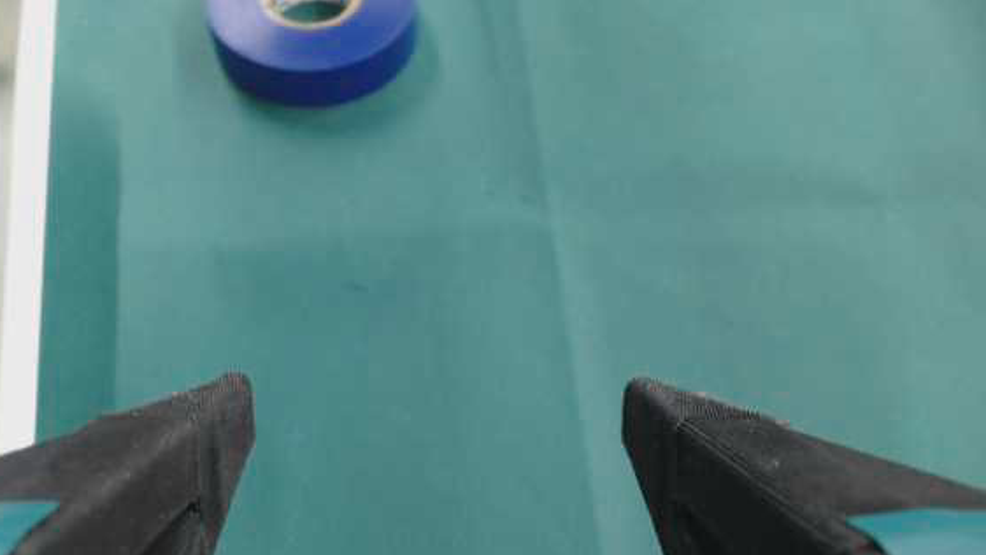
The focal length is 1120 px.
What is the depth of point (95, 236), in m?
0.361
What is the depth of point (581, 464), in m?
0.319
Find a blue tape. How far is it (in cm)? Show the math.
Location: (286, 60)
Edge pixels: (209, 23), (414, 23)
Apparent size = 414 - 209 = 205 px
Physical size ~ 7.1 cm
Distance = focal length * physical size / apparent size = 1120 * 7.1 / 205 = 38.8 cm
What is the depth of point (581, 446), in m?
0.322
